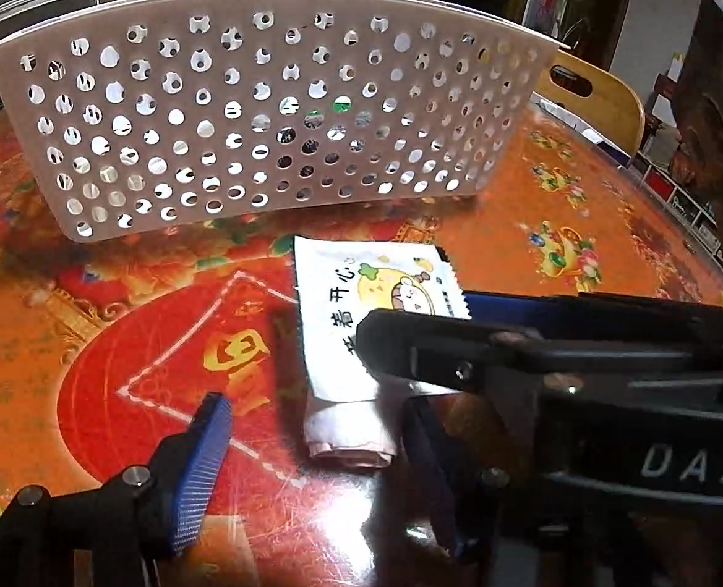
Measured from the camera, the spot at (275, 254) is 8.4 in away.
Measured from the camera, the spot at (295, 491) is 5.1 in away.
Measured from the camera, the spot at (258, 486) is 5.1 in away.
Measured from the camera, the spot at (236, 75) is 5.5 in away.
Measured from the camera, the spot at (53, 125) is 4.7 in away.
